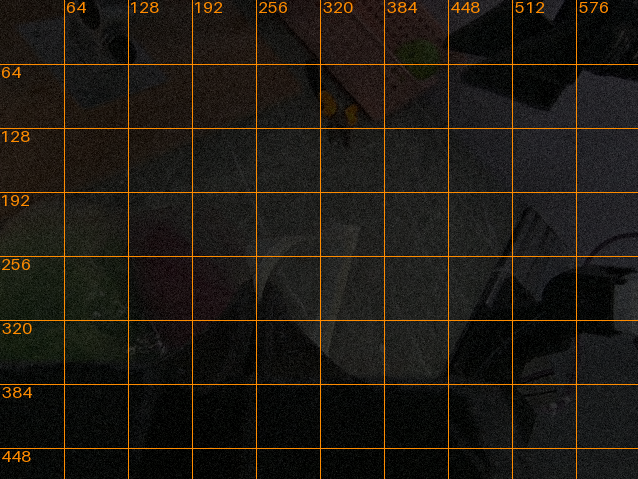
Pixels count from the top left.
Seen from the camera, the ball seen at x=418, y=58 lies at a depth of sixty-four centimetres.
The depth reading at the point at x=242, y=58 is fifty-one centimetres.
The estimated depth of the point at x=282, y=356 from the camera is eight centimetres.
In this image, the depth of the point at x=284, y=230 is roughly forty-five centimetres.
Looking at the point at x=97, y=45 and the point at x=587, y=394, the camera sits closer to the point at x=97, y=45.
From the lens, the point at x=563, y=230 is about seventy-six centimetres away.
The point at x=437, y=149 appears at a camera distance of sixty-nine centimetres.
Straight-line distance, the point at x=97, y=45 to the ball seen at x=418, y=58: forty-five centimetres.
